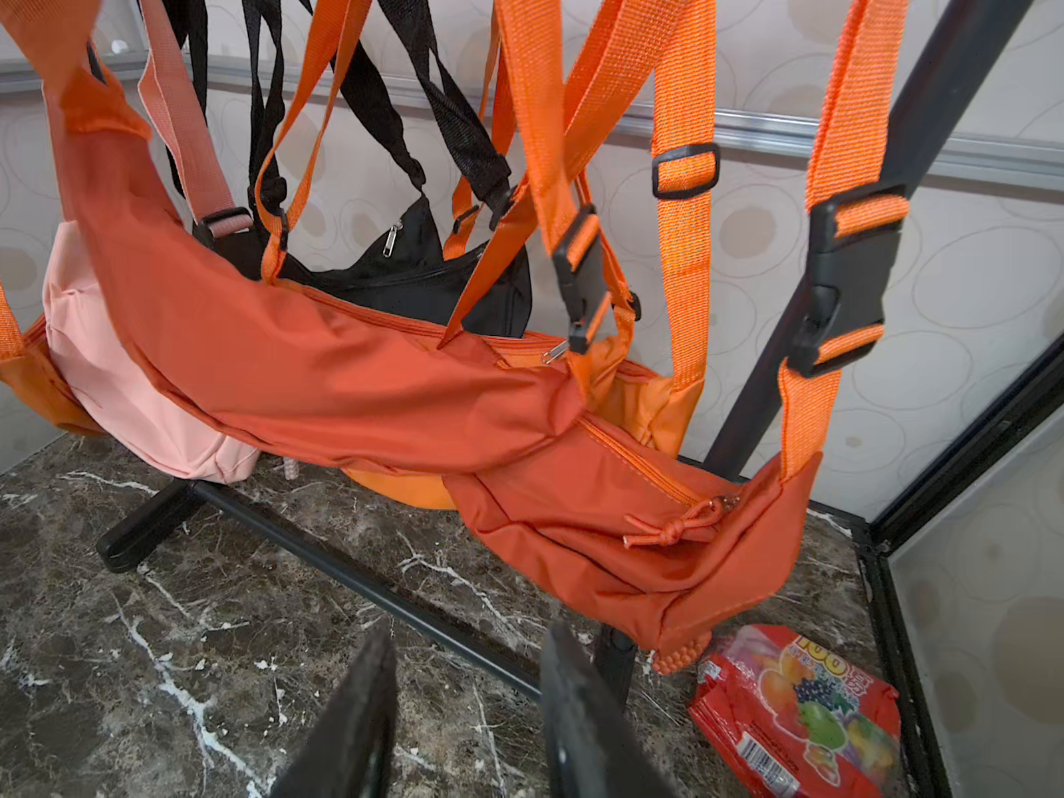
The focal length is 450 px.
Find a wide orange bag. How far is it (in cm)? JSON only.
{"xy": [547, 436], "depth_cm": 28.4}
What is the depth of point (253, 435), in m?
0.32
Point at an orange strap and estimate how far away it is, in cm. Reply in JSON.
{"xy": [844, 167], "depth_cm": 15.6}
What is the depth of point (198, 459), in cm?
38.7
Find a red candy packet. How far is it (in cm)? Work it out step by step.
Location: (800, 721)
Edge pixels: (690, 711), (898, 711)
Size in the image = 898 − 690 = 208 px
Actual size ≈ 19.0 cm
Distance = focal length × actual size ÷ size in the image = 450 × 19.0 ÷ 208 = 41.1 cm
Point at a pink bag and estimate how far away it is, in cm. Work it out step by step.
Location: (161, 433)
Edge pixels: (46, 273), (212, 481)
Size in the image = √((212 − 46)² + (481 − 273)²) = 266 px
Actual size ≈ 23.4 cm
Distance = focal length × actual size ÷ size in the image = 450 × 23.4 ÷ 266 = 39.6 cm
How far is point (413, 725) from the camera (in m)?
0.43
